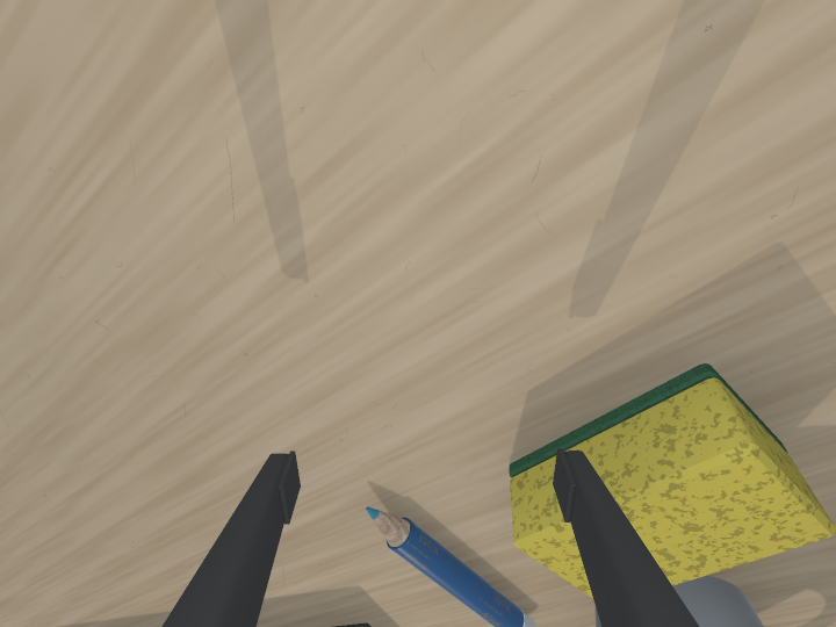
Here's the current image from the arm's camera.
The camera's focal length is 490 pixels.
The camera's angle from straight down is 36°.
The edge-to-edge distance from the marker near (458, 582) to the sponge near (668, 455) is 0.057 meters.
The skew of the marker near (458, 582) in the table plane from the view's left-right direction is 52°.
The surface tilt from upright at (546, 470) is 1°.
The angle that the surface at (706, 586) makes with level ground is 81°.
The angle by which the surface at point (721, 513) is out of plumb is 90°.
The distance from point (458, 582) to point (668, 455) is 0.135 meters.
